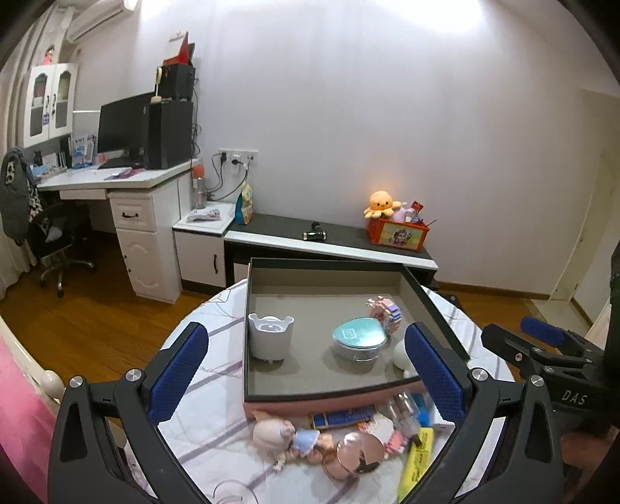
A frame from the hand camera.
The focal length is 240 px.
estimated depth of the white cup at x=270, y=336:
26 cm
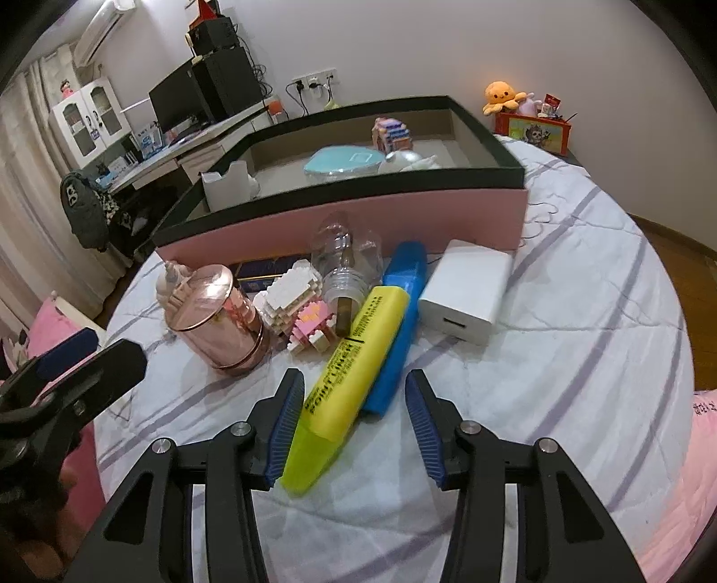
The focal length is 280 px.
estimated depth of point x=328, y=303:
14 cm
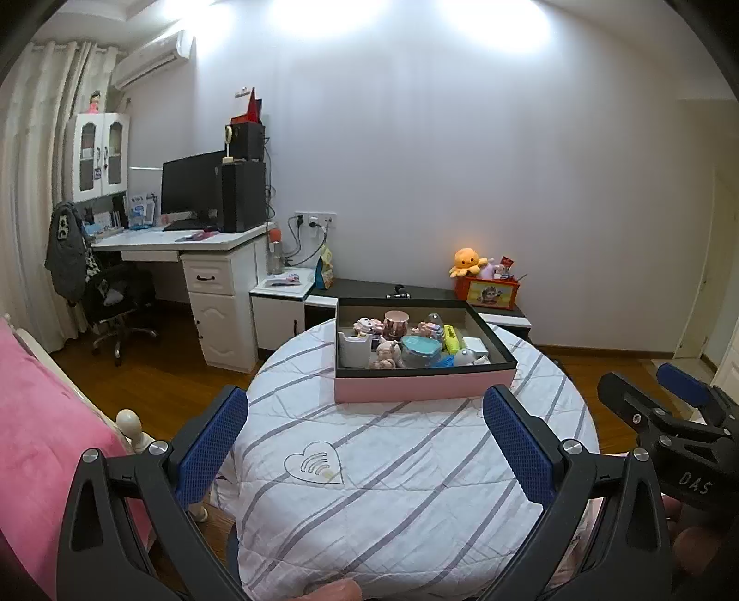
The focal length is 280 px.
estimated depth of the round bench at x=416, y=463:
29 cm
